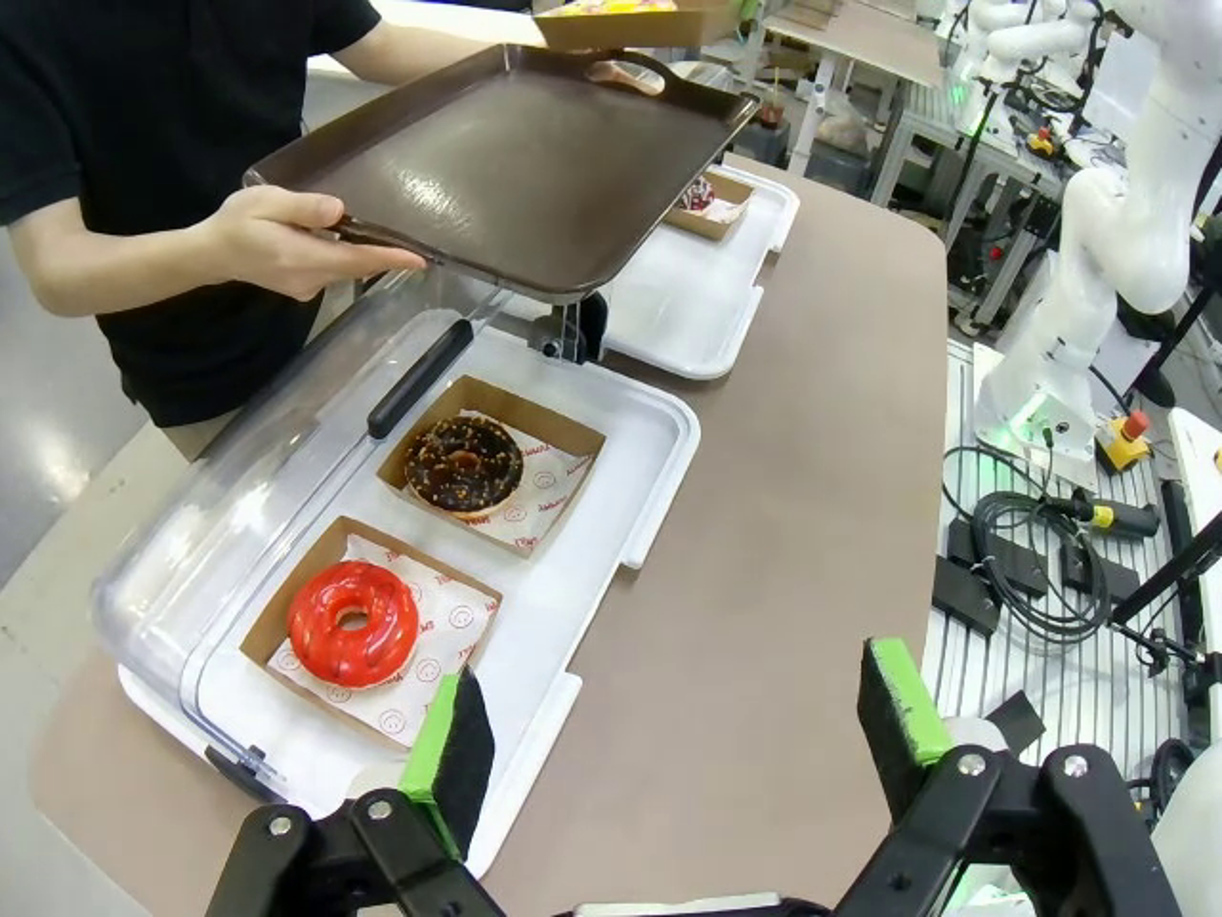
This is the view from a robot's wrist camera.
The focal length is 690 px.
The chocolate donut at column 461, row 463 is roughly 3.7 inches across.
Comparing the chocolate donut at column 461, row 463 with the red donut at column 352, row 619, the nearer to the camera is the red donut.
Measured point to point, the chocolate donut at column 461, row 463 and the red donut at column 352, row 619 are 6.0 inches apart.
